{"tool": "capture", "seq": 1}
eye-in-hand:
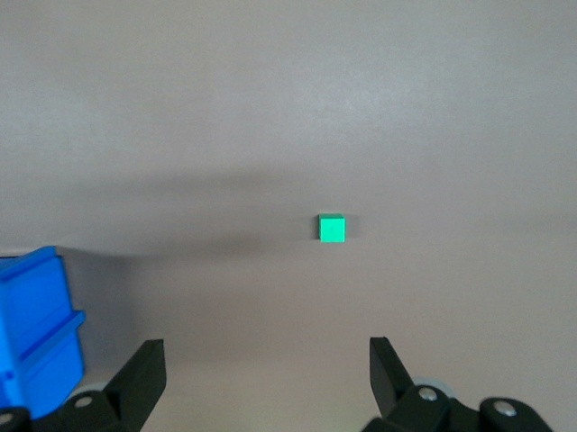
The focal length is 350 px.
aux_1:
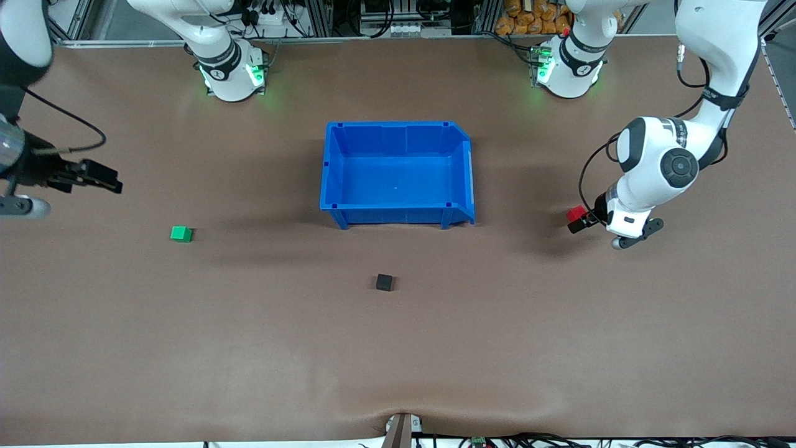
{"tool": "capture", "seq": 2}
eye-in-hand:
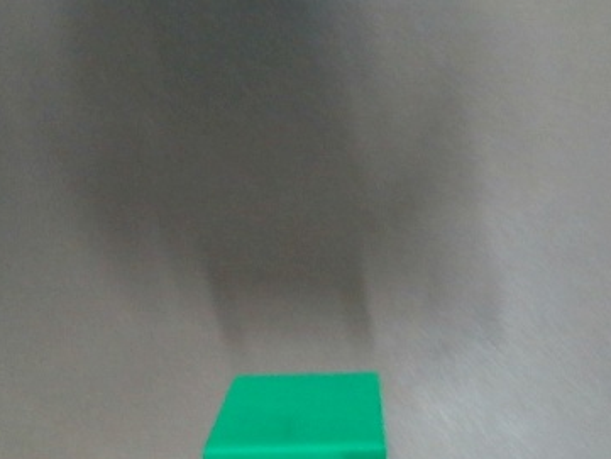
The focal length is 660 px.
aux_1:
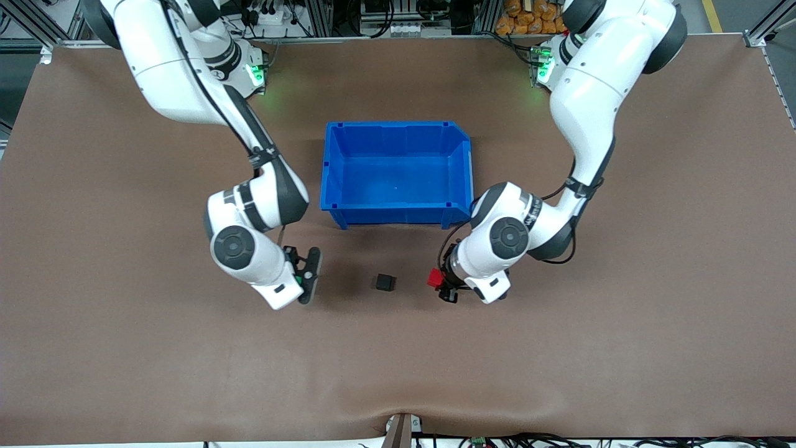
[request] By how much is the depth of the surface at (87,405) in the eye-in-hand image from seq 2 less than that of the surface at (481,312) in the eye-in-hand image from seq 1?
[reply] 331 mm
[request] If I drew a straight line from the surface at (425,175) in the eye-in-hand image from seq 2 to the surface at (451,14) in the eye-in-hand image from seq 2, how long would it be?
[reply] 51 mm
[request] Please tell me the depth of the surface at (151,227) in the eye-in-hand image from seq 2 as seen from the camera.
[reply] 226 mm
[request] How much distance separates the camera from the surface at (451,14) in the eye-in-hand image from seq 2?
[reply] 207 mm
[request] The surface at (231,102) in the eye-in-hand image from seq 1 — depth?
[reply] 497 mm
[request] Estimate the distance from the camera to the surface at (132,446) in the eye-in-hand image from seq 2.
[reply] 234 mm
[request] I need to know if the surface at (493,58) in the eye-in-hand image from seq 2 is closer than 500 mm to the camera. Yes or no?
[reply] yes
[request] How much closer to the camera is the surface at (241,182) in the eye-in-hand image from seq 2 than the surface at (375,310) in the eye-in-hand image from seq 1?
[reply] 348 mm
